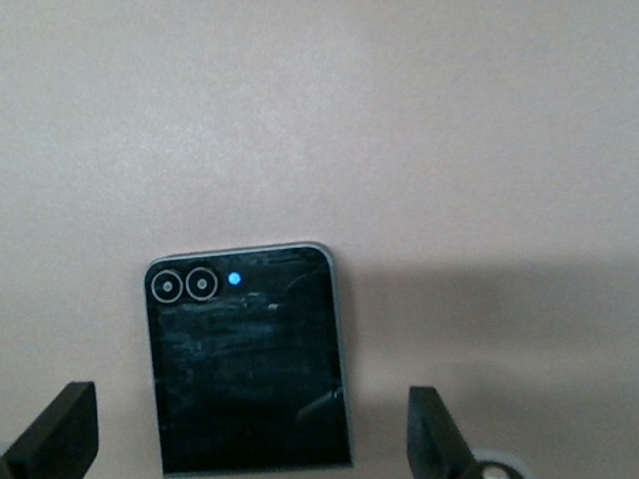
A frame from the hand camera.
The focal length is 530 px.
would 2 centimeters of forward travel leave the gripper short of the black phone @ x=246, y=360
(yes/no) yes
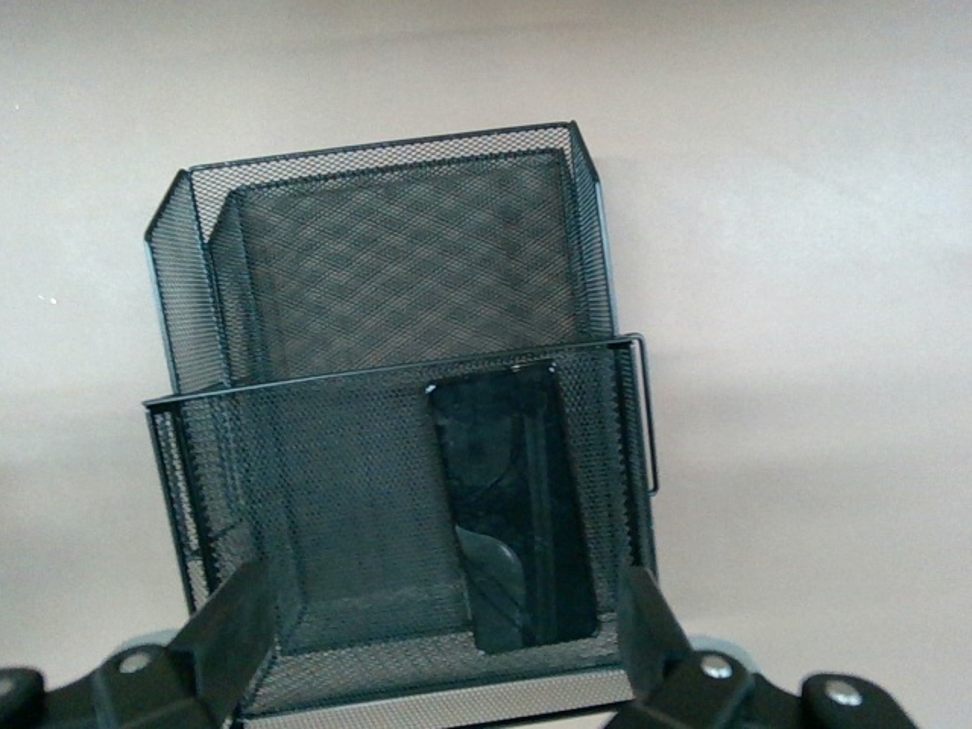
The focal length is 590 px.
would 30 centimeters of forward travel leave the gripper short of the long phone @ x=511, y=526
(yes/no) no
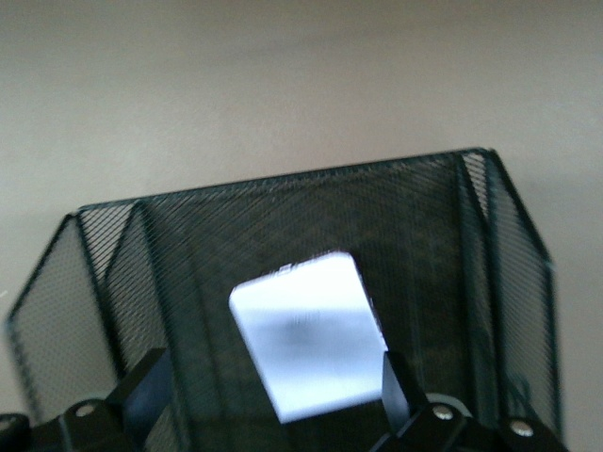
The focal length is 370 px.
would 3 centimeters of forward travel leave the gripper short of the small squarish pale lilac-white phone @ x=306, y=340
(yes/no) yes
